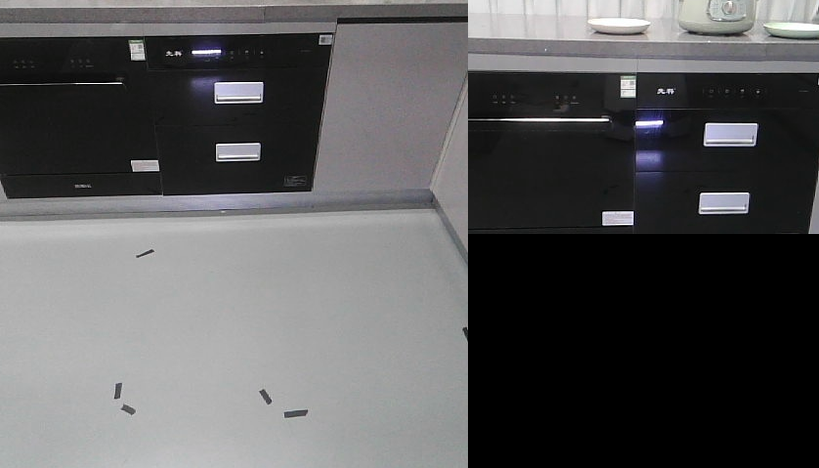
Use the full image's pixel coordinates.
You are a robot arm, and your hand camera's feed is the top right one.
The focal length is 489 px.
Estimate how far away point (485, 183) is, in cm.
148.1
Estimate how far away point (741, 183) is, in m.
1.56
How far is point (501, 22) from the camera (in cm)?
166.1
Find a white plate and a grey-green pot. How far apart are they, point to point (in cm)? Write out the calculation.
White plate: at (619, 25), depth ≈ 144.2 cm
Grey-green pot: at (715, 11), depth ≈ 143.0 cm
Gap across the image ≈ 28.4 cm
Depth gap = 144.2 − 143.0 = 1.2 cm
Straight-line distance = √(gap across the image² + depth gap²) = √(28.4² + 1.2²) = 28.4 cm
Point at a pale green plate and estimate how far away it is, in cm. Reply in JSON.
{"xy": [796, 30], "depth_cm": 143.5}
